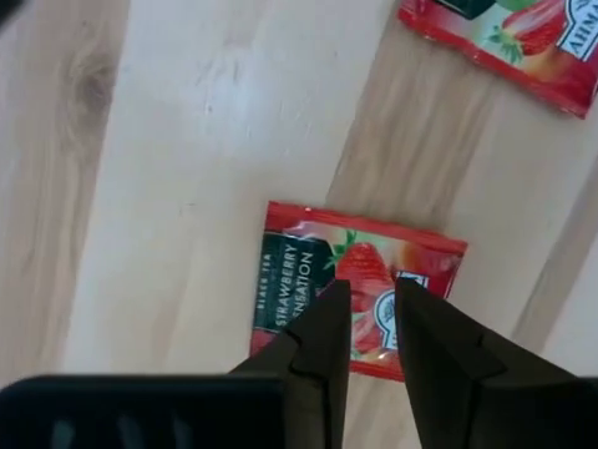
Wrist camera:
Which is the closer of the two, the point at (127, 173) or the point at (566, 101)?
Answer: point at (566, 101)
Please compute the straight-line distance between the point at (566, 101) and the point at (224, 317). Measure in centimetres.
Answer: 15.6
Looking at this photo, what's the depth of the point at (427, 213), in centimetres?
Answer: 15.4
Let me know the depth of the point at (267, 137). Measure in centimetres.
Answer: 15.3
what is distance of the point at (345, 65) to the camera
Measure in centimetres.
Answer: 14.4
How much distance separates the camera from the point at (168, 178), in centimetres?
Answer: 16.1
